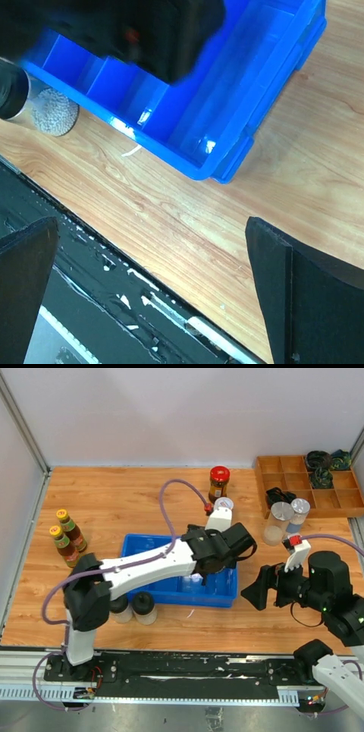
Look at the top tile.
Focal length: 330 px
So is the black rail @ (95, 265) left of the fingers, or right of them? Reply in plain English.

Aligning the TCP with the black rail @ (95, 265) requires a shift to the left.

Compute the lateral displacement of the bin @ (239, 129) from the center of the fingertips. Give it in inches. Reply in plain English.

To be in line with the bin @ (239, 129), the fingertips should slide 2.6 in to the right.

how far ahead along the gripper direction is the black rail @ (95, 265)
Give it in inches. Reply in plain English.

Measured along the approach axis, the fingertips are short of the black rail @ (95, 265) by 3.9 in.

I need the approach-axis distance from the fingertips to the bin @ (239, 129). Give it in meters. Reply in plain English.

Ignoring sideways offset, the bin @ (239, 129) is ahead of the fingertips along the gripper's axis by 0.116 m.

